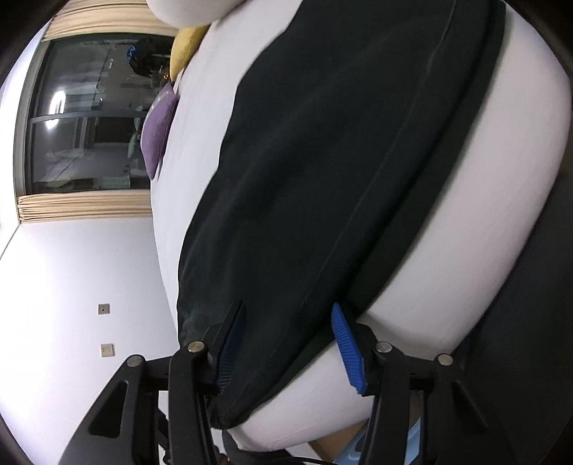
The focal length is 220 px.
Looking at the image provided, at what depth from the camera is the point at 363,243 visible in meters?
0.10

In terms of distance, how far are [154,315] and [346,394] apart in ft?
4.61

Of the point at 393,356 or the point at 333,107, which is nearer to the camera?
the point at 393,356

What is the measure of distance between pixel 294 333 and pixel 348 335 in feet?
0.20

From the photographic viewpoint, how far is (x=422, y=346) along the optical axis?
8.4 centimetres

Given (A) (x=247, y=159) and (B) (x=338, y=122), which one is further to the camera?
(A) (x=247, y=159)

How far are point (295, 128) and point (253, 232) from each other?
3.43 inches

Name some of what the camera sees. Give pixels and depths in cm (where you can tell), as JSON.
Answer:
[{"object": "folded pants", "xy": [340, 161], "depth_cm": 11.5}, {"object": "dark window", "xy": [82, 118]}]

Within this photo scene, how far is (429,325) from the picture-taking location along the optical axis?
0.08 meters

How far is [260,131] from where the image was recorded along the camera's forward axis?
0.17m

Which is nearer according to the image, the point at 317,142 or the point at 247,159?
the point at 317,142

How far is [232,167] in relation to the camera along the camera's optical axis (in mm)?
212

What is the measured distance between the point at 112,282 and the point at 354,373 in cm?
167.1

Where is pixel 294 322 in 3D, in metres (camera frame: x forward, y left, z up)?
(0.141, -0.005, -0.050)

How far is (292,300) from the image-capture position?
14.5cm

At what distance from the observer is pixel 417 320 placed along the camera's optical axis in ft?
0.29

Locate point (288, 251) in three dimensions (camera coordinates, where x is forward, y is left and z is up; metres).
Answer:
(0.150, -0.001, -0.002)

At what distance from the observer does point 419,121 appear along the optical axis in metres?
0.08
